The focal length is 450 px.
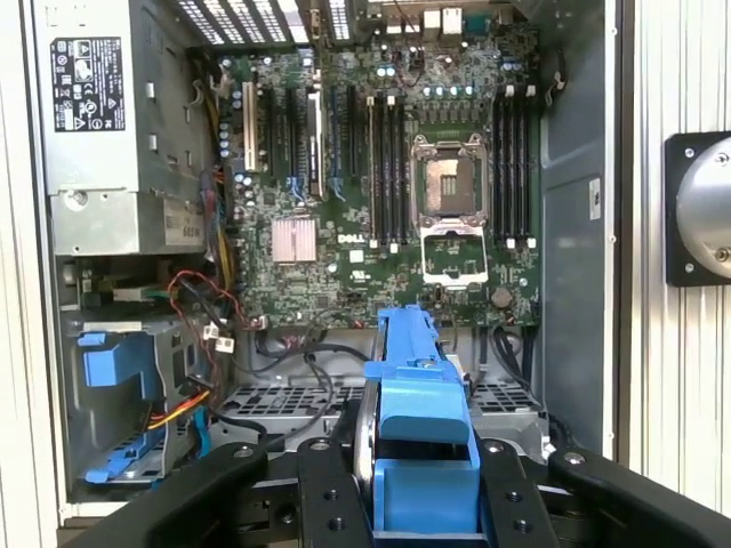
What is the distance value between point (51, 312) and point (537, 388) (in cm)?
44.9

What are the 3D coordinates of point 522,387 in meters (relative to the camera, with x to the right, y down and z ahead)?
(0.163, 0.111, 0.466)

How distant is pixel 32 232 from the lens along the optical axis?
0.319m

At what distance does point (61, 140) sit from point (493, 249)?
382 millimetres

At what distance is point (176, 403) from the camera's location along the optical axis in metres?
0.331

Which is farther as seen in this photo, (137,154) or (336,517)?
(137,154)

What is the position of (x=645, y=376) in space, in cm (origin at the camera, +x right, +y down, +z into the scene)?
(31.1, 10.6, 49.5)

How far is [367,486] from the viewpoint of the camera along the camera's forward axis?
3.99 inches

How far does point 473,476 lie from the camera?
0.097m

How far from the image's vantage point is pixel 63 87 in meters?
0.313

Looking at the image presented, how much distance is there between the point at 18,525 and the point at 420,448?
0.622 m

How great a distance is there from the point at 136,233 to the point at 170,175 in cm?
7.0

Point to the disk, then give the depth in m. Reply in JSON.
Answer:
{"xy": [422, 412], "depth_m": 0.102}

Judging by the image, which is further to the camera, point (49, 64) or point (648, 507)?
point (49, 64)

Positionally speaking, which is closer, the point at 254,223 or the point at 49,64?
the point at 49,64

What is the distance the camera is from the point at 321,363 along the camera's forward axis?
1.582 feet

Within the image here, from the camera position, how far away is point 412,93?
1.476ft

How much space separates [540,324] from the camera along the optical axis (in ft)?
1.534
